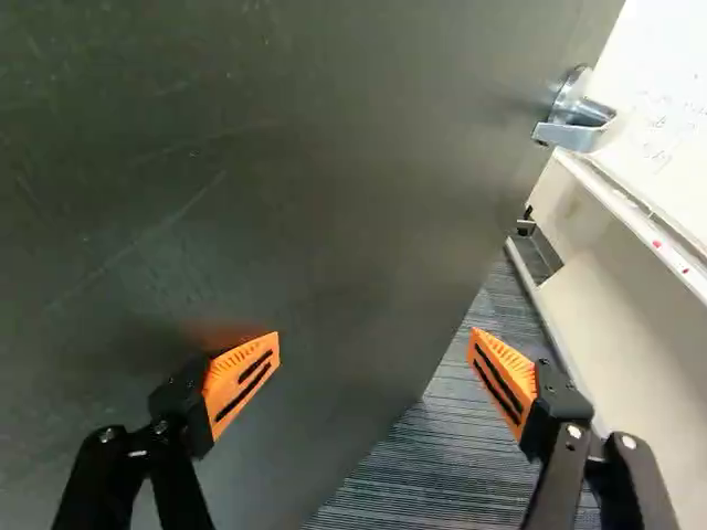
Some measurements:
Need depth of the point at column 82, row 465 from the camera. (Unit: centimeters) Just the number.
9.0
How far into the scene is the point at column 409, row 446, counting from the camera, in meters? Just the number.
0.927
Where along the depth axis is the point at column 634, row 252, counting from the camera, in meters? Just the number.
0.959
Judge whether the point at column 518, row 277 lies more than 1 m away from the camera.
Yes.
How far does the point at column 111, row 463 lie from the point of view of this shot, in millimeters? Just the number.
90
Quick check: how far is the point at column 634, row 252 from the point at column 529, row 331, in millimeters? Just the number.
530
